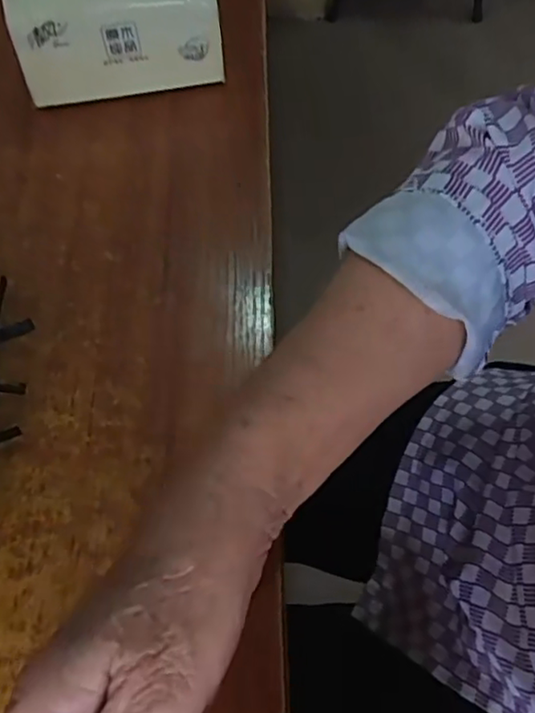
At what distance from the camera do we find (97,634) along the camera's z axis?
0.186 m

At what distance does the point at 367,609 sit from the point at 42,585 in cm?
23.9

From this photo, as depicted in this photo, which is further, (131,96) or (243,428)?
(131,96)

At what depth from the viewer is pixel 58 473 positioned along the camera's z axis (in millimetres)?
316

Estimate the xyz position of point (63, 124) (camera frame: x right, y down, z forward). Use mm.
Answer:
(-140, -159, 447)

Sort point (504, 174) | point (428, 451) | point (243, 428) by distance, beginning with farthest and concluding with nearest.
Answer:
1. point (428, 451)
2. point (504, 174)
3. point (243, 428)

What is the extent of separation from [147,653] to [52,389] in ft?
0.621

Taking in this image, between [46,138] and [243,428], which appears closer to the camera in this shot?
[243,428]

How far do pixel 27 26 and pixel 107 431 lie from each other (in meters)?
0.265

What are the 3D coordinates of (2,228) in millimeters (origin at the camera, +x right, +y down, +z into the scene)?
(-165, -79, 402)

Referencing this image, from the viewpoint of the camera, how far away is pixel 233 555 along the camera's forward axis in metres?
0.201

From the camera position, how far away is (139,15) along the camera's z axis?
1.363 ft

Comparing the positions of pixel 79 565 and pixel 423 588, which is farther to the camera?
pixel 423 588

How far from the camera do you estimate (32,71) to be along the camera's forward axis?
42.9cm

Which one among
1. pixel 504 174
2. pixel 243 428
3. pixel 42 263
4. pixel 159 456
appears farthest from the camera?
pixel 42 263

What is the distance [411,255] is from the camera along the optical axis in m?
0.260

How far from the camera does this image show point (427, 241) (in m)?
0.262

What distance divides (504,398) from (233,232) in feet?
0.705

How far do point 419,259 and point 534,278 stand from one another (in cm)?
6.6

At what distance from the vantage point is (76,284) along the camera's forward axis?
1.245 ft

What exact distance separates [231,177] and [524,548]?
28.3cm

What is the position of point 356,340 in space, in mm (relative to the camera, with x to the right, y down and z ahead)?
(35, -6, 249)

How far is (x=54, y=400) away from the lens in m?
0.338
